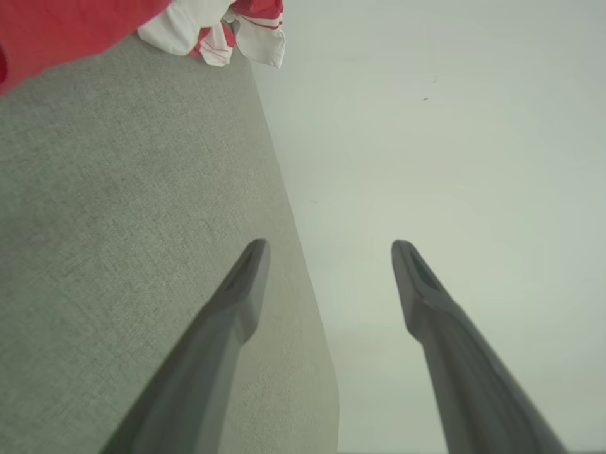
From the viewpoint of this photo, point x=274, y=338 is 32.1 cm away.
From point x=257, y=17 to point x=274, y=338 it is 31.8 cm.
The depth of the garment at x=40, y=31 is 10.9 cm.
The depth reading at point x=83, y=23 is 12.3 cm.
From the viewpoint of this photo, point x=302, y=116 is 60.4 cm away.
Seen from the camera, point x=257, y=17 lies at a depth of 29.4 cm.
